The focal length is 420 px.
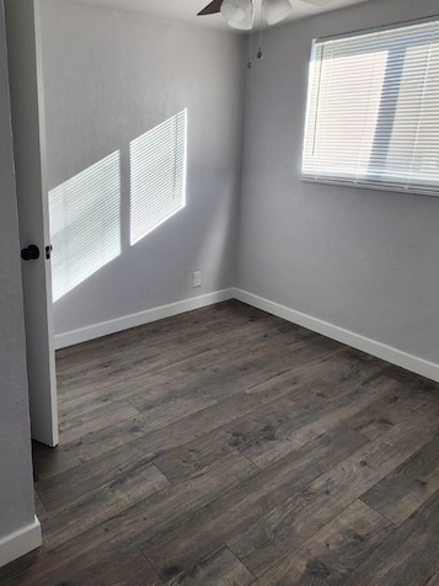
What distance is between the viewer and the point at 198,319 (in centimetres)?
375

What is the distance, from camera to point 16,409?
4.87 ft

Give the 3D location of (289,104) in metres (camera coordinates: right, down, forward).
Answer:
(0.56, -1.54, 3.31)

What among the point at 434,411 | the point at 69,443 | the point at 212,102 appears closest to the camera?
the point at 69,443

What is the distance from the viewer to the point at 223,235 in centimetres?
393

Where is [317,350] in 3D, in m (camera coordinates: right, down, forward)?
(0.70, 0.39, 3.37)

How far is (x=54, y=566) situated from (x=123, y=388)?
45.5 inches

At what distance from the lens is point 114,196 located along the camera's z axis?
305 centimetres

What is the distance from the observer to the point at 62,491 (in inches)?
76.8

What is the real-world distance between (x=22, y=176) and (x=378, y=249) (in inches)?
94.8

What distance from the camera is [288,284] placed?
3.75 metres

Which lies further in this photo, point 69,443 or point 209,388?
point 209,388

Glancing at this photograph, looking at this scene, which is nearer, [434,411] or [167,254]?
[434,411]

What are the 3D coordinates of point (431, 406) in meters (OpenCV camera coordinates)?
(1.22, 0.63, 2.81)

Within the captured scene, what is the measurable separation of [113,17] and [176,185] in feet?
4.37

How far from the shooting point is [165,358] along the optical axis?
310 cm

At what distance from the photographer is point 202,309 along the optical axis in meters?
3.96

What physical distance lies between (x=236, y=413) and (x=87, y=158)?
1.93 m

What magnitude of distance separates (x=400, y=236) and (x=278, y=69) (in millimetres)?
1627

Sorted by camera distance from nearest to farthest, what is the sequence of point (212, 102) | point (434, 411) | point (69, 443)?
point (69, 443) < point (434, 411) < point (212, 102)

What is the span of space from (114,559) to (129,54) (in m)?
2.93

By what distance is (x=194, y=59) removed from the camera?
10.3 feet
